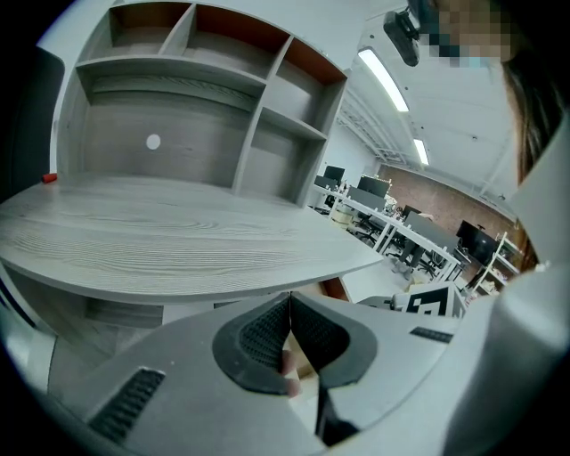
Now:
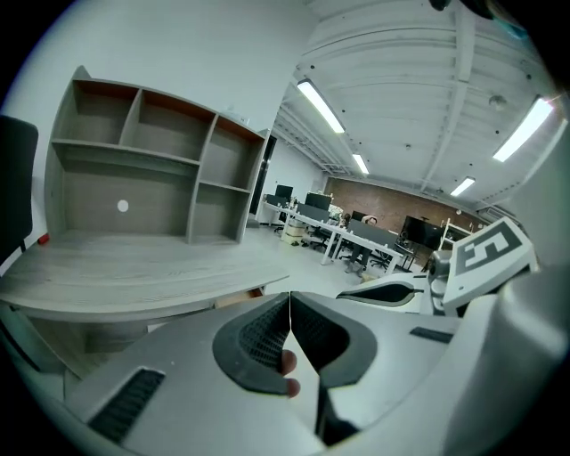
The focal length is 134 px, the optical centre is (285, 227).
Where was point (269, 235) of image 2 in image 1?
[313, 218]
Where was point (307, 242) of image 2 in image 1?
[353, 232]
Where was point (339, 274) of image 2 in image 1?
[386, 273]
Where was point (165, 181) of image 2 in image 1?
[213, 112]
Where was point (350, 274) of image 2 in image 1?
[397, 275]
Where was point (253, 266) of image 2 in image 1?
[333, 237]
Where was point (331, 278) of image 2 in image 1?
[377, 275]
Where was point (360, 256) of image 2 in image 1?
[409, 257]
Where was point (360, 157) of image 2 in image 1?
[421, 143]
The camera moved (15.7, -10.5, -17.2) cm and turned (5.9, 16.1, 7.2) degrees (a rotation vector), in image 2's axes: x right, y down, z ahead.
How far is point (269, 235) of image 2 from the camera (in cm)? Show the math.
Same point in image 1: (313, 218)
Lens distortion: small
With the camera's turn undone = (313, 218) rotated by (-5.9, -16.1, -7.2) degrees = (275, 231)
Parallax in x = 275 − 269 = 6 px, too small to triangulate
Estimated depth ≈ 335.7 cm
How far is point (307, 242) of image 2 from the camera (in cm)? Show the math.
Same point in image 1: (353, 232)
Lens distortion: small
With the camera's turn undone = (353, 232) rotated by (-5.9, -16.1, -7.2) degrees = (312, 239)
Parallax in x = 312 − 307 = 5 px, too small to triangulate
Estimated depth ≈ 349.7 cm
